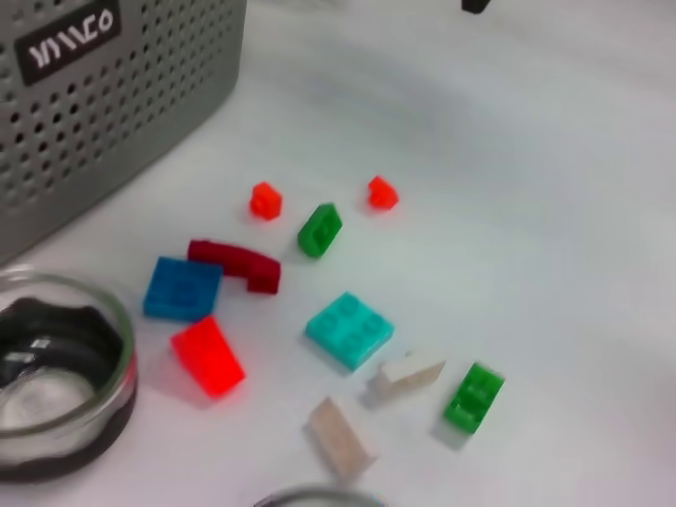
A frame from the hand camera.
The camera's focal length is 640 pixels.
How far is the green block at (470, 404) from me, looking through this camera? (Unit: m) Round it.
0.29 m

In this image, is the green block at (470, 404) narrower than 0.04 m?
yes

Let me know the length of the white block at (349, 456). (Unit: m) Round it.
0.03 m

